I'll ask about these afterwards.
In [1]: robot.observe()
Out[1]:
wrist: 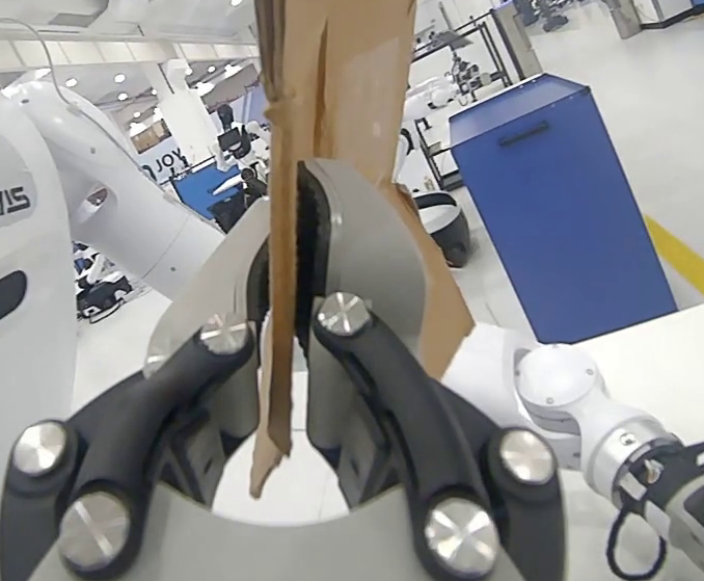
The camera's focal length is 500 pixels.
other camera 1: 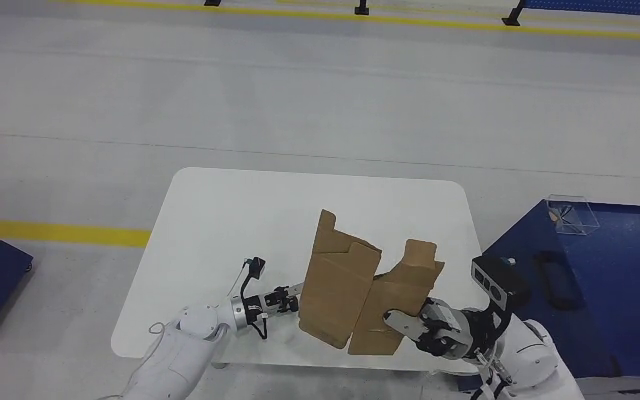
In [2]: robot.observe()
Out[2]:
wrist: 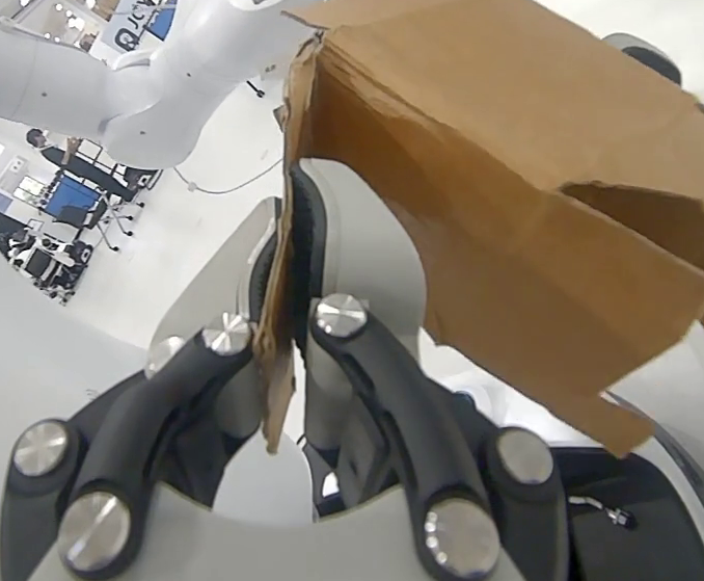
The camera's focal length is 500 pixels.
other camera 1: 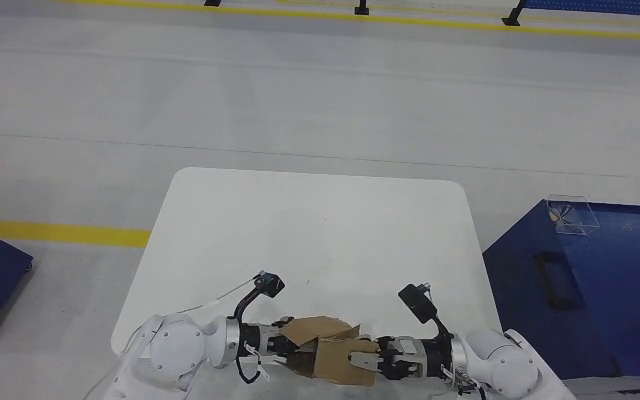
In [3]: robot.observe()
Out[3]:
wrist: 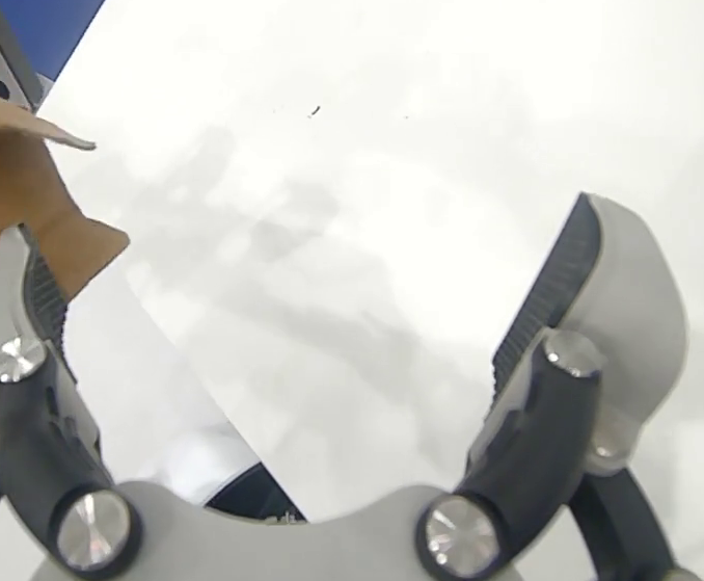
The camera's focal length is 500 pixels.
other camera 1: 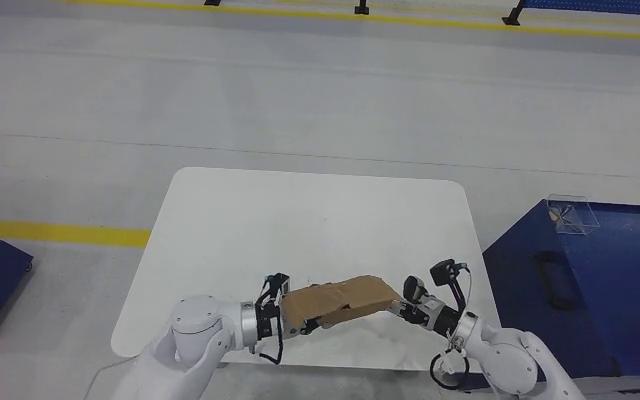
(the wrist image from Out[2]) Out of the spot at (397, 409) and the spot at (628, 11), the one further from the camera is the spot at (628, 11).
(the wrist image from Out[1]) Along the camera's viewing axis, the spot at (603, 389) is 1.7 feet out.
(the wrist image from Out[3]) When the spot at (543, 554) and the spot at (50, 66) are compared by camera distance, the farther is the spot at (50, 66).
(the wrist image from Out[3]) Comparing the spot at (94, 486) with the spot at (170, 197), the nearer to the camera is the spot at (94, 486).
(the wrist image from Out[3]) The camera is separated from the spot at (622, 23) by 0.9 feet.
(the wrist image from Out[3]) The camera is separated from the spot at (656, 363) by 0.3 feet.
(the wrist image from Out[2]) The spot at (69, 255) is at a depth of 14.7 feet.
